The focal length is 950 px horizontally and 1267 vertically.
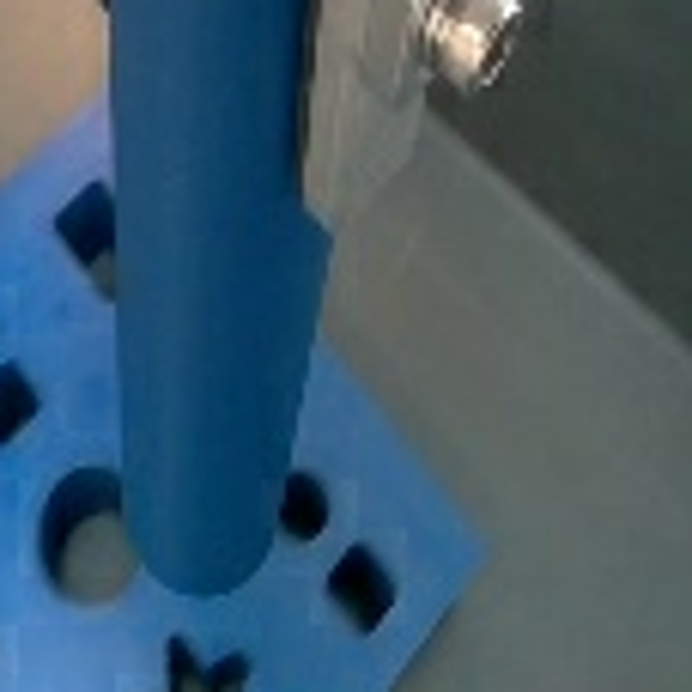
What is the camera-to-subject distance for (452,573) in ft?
1.247

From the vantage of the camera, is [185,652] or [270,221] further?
[185,652]

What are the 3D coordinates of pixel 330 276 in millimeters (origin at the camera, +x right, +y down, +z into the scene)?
(-8, -26, 468)

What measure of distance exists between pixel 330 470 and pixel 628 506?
0.147 metres

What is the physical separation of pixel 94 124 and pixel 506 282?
208mm

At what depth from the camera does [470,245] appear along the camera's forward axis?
0.483 m

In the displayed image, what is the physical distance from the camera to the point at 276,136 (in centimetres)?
13.0

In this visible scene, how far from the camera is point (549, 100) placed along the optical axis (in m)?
0.465

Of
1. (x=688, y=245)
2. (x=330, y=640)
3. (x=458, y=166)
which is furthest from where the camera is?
(x=458, y=166)

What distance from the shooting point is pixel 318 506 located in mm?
396

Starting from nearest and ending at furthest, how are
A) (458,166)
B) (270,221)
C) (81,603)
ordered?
(270,221) → (81,603) → (458,166)

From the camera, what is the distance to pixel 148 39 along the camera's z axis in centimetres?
12.2

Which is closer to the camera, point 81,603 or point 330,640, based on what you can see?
point 330,640

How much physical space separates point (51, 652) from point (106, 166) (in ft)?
0.529

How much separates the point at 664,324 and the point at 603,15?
0.395 ft

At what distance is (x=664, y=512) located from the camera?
453 mm

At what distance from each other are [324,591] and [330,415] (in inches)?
2.11

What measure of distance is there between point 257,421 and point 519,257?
0.324 meters

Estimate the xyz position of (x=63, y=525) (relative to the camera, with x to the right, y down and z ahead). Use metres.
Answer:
(-0.119, 0.057, 0.392)

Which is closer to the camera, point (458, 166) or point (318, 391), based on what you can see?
point (318, 391)

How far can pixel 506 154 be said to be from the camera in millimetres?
493

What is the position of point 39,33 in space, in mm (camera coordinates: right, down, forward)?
(-166, -128, 491)

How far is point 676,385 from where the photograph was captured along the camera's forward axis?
47.4 cm
